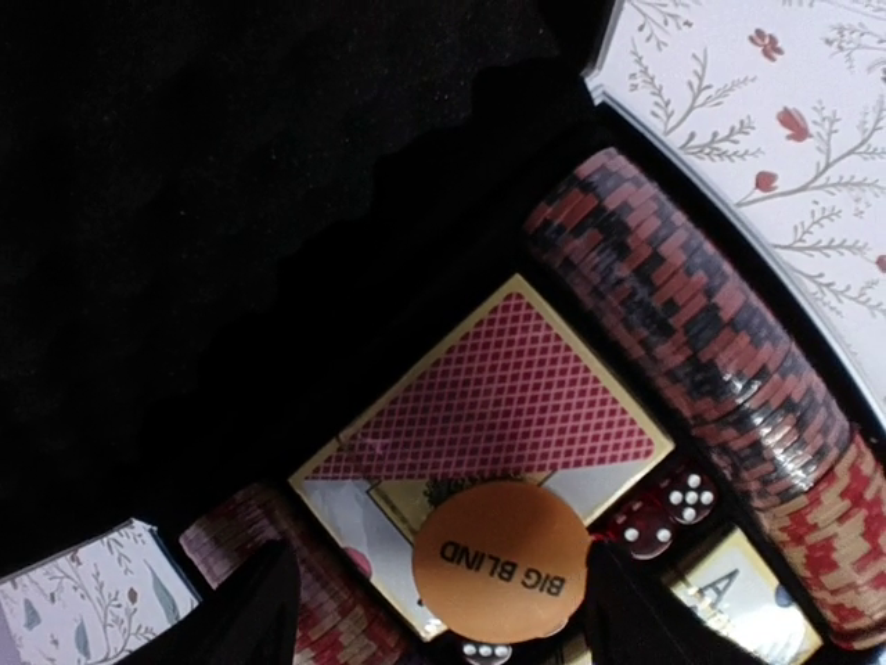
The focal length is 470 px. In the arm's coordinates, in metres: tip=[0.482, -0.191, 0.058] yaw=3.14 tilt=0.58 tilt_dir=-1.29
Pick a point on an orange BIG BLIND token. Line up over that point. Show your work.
Orange BIG BLIND token: at (500, 554)
Spot straight below the gripper: (457, 533)
Offset right in the image ≈ 0.011 m
Offset up in the image ≈ -0.006 m
Image right, in the arm's axes = (cos(yaw), sin(yaw)) = (cos(3.14), sin(3.14)) = (-1.000, 0.002)
Image up, in the arm's axes = (-sin(yaw), cos(yaw)) = (-0.002, -1.000)
Move = offset right × image right + offset up × image up = 0.011 × (-1.000, 0.002) + (-0.006) × (-0.002, -1.000) = (-0.011, 0.006) m
Goal = tip + move = (0.482, -0.191) + (-0.011, 0.006) = (0.471, -0.185) m
Length of the move = √((-0.011)² + 0.006²) = 0.013 m
Lined up before the move (within 0.02 m)? 0.013 < 0.02, so yes
